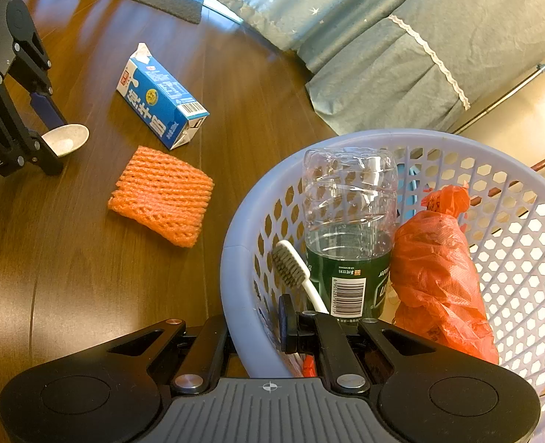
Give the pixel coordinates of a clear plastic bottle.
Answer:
(350, 216)

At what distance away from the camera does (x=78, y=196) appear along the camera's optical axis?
0.665 ft

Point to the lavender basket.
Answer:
(233, 268)

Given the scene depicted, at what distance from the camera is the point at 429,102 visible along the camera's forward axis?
601 millimetres

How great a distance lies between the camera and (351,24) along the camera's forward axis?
26.91 inches

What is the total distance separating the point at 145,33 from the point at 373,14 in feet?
2.158

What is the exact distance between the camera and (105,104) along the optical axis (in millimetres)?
268

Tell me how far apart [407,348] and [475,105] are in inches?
31.11

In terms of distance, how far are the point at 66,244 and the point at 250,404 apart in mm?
209

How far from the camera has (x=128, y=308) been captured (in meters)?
0.189

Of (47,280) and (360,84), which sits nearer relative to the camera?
(47,280)

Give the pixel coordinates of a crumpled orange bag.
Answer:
(436, 271)

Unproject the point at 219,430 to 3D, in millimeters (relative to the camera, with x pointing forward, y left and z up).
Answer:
(40, 10, -38)

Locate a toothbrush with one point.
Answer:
(291,266)

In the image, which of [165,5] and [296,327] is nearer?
[296,327]

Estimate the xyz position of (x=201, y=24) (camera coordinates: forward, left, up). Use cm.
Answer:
(56.3, 18.0, 50.9)

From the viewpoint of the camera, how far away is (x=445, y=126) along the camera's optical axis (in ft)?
2.006

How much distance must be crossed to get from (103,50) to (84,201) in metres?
0.280

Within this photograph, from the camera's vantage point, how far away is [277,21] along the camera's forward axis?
0.748 metres

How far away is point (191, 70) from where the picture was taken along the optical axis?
0.420 meters

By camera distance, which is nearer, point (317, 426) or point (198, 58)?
point (317, 426)
